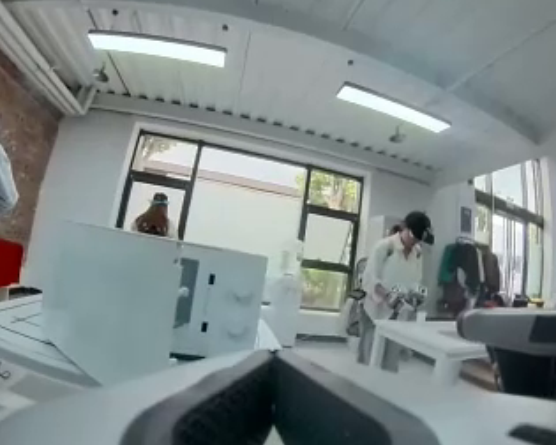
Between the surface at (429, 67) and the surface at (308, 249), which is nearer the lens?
the surface at (429, 67)
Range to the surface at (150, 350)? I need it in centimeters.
31cm
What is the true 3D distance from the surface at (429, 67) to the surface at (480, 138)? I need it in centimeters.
156cm
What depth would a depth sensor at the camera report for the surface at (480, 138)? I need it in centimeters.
288cm
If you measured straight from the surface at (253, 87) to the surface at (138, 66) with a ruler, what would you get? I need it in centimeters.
132cm
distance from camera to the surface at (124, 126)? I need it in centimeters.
315cm
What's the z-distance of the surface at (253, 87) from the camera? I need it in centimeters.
278cm
